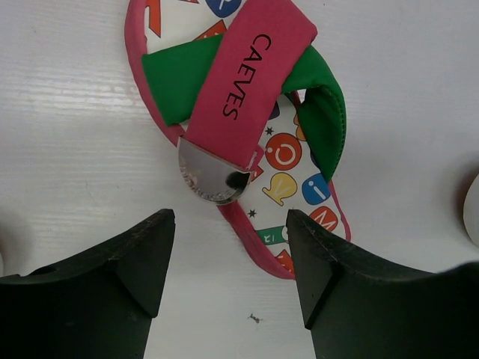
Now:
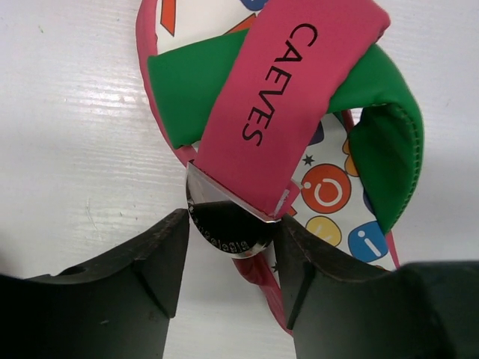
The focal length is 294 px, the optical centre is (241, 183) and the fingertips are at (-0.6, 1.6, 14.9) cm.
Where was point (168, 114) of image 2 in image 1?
[161, 101]
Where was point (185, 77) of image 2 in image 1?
[174, 71]
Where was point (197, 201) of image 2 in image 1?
[189, 166]
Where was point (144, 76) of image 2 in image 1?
[134, 70]
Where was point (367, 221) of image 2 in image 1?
[314, 174]
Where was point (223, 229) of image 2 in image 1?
[211, 184]
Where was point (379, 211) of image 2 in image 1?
[322, 165]
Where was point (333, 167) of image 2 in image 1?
[287, 135]
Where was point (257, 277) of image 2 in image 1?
[236, 221]
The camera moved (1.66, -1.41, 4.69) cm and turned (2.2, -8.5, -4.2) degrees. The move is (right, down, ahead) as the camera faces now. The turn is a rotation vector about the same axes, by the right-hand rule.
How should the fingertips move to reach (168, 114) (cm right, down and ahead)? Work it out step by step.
Match in image 1: (161, 101)
Lens distortion: small
Without the rotation = (161, 101) rotated by (-2.2, 8.5, 4.2) degrees = (212, 111)
Disparity in x = 212 − 168 = 44 px
Pixels from centre = 212 − 241 = -29 px
Depth = (focal length × move right − pixels from centre × move ahead) ÷ disparity = (294 × 1.66 − (-29) × 4.69) ÷ 44 = (488.04 − (-136.01)) ÷ 44 = 624.05 ÷ 44 = 14.2 cm
Right of the camera = (x − centre x) × depth ÷ focal length = (168 − 241) × 14.2 ÷ 294 = -3.5 cm
Down from the camera = (y − centre y) × depth ÷ focal length = (114 − 183) × 14.2 ÷ 294 = -3.3 cm
From the fingertips = (right, down, depth) − fingertips = (-3.5, -3.3, 14.2) − (-0.6, 1.6, 14.9) = (-2.9, -4.9, -0.7) cm
Between the fingers? no
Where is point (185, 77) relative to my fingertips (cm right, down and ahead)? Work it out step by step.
Match in image 1: (174, 71)
Lens distortion: small
Without the rotation = (174, 71) rotated by (-2.2, 8.5, 4.2) degrees = (227, 83)
Disparity in x = 227 − 185 = 42 px
Pixels from centre = 227 − 241 = -14 px
Depth = (focal length × move right − pixels from centre × move ahead) ÷ disparity = (294 × 1.66 − (-14) × 4.69) ÷ 42 = (488.04 − (-65.66)) ÷ 42 = 553.7 ÷ 42 = 13.2 cm
Right of the camera = (x − centre x) × depth ÷ focal length = (185 − 241) × 13.2 ÷ 294 = -2.5 cm
Down from the camera = (y − centre y) × depth ÷ focal length = (77 − 183) × 13.2 ÷ 294 = -4.8 cm
From the fingertips = (right, down, depth) − fingertips = (-2.5, -4.8, 13.2) − (-0.6, 1.6, 14.9) = (-1.9, -6.4, -1.7) cm
Between the fingers? no
